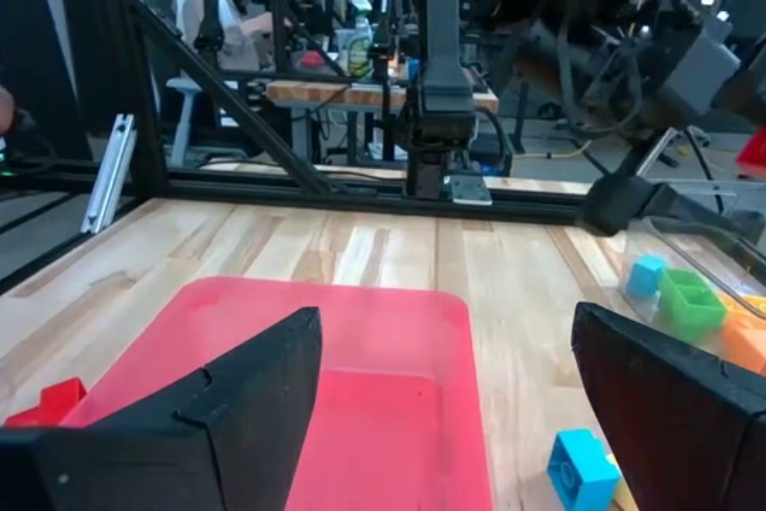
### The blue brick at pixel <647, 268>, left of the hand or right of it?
Right.

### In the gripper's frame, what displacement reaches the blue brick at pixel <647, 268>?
Right 19.4 cm / down 10.0 cm / forward 27.7 cm.

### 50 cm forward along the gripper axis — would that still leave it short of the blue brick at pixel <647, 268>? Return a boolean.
False

